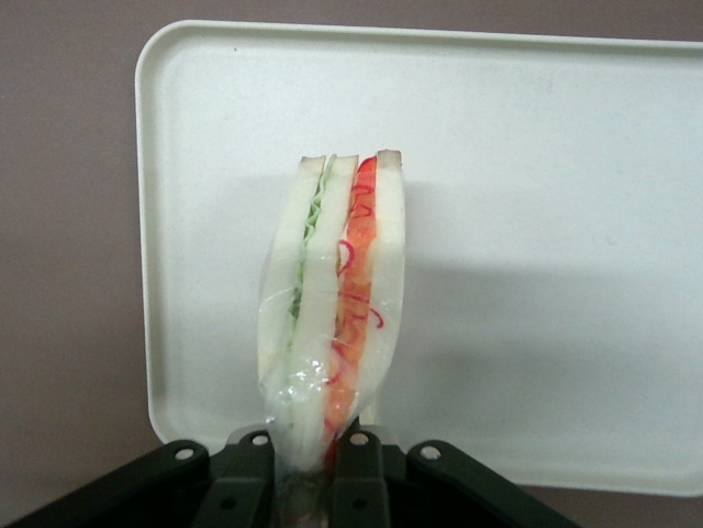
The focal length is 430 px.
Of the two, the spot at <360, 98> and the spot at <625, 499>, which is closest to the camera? spot at <360, 98>
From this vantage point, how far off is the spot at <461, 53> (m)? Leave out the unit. 0.241
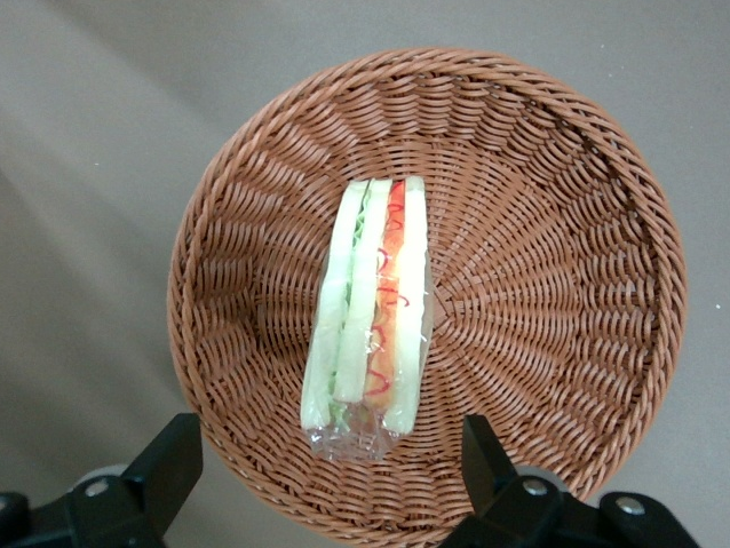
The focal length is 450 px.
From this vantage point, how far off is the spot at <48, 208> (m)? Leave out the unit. 0.297
